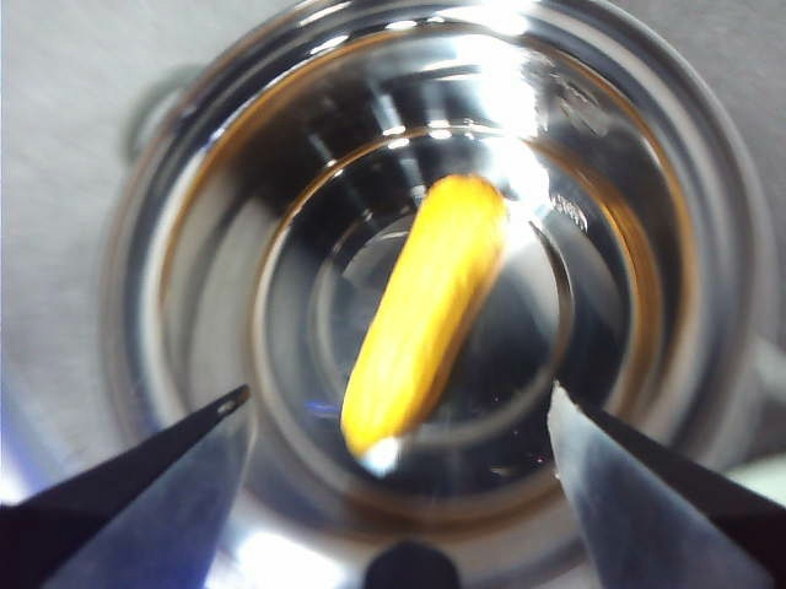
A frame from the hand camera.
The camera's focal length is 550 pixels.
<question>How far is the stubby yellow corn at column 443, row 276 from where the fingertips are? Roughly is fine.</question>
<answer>approximately 0.11 m</answer>
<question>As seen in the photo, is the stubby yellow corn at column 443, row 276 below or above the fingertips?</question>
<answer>above</answer>
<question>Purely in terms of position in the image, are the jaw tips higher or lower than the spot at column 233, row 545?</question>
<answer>higher</answer>
